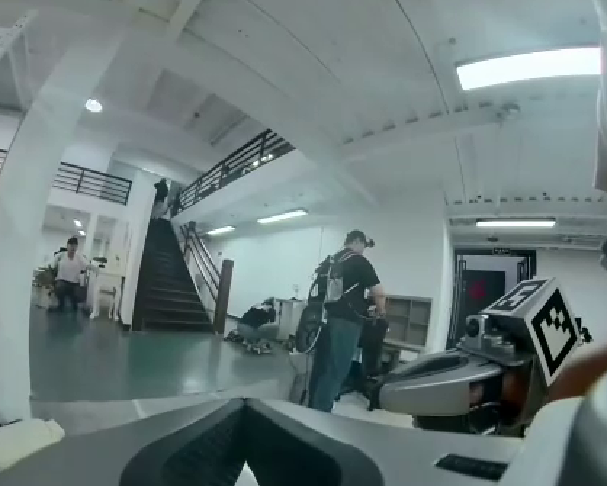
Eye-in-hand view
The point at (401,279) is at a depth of 3.21 m.
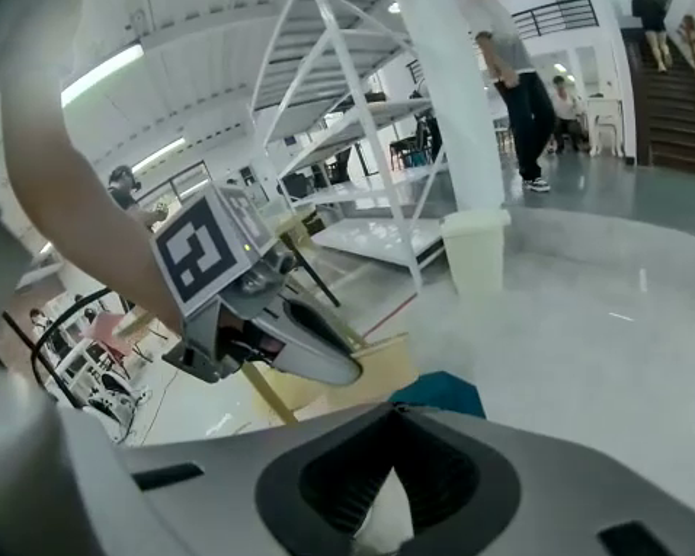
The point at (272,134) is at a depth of 2.16 m.
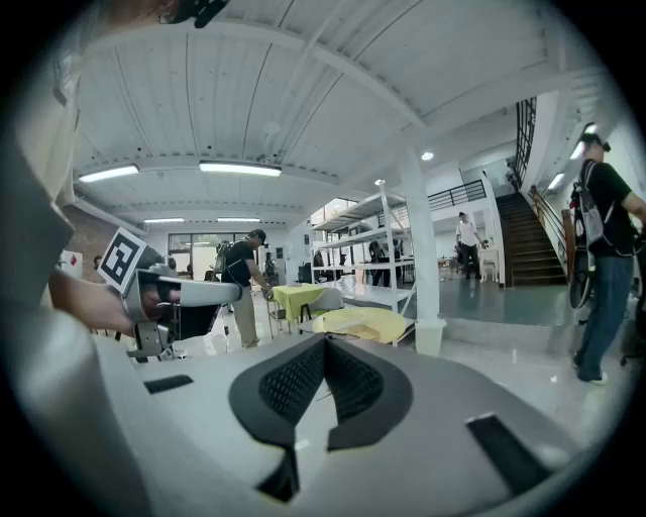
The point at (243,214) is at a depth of 4.82 m.
